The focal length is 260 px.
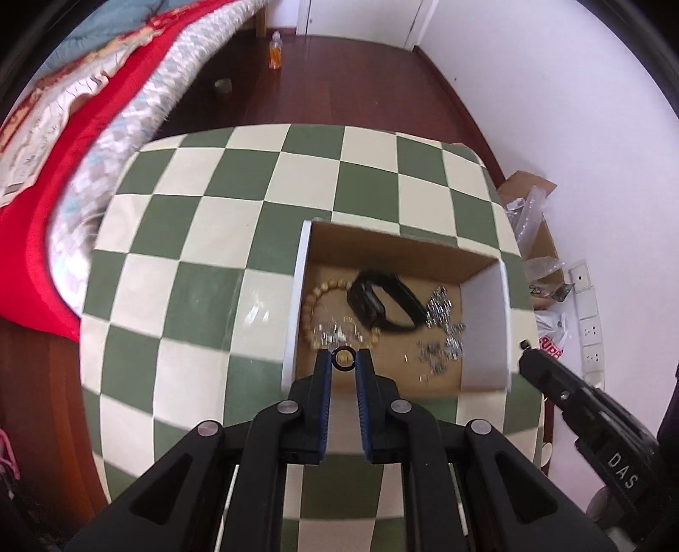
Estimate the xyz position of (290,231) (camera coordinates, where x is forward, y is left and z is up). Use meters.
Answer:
(0.262, 0.053, 0.058)

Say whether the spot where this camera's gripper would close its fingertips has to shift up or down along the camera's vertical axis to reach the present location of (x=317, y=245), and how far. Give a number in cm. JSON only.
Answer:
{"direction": "up", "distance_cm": 7.1}

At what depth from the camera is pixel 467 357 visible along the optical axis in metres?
0.243

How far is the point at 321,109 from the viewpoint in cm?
96.9

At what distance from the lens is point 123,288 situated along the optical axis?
0.691 ft

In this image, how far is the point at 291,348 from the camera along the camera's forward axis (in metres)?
0.159

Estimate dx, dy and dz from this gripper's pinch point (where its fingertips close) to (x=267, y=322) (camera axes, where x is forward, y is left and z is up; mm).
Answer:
(101, 67, 3)

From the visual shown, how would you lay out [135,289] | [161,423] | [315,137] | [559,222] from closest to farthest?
[161,423] < [135,289] < [315,137] < [559,222]

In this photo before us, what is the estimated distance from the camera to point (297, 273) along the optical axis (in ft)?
0.574

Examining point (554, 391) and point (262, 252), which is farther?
point (262, 252)

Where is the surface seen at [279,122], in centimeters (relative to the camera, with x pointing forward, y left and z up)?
(90.2, 25.8, 68.6)

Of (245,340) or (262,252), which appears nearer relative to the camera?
(245,340)

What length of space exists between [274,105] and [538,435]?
136.9 cm

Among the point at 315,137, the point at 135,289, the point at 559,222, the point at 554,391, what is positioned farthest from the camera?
the point at 559,222

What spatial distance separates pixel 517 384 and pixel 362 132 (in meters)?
0.401

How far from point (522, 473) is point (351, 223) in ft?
0.871

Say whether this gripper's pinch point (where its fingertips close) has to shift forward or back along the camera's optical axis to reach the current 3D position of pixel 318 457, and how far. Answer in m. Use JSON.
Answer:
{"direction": "back", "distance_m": 0.063}

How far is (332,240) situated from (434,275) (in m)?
0.117

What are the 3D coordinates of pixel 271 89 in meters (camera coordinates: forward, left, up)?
(0.974, 0.345, 0.977)

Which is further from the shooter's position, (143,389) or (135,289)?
(135,289)

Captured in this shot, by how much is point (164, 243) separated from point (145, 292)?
0.191 ft

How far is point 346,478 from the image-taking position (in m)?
0.199

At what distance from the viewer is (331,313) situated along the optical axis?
24.3cm

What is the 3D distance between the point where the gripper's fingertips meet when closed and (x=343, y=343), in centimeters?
10.6

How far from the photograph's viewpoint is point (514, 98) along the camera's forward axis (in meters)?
0.724

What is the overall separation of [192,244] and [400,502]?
347mm

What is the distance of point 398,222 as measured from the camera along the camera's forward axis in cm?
28.8
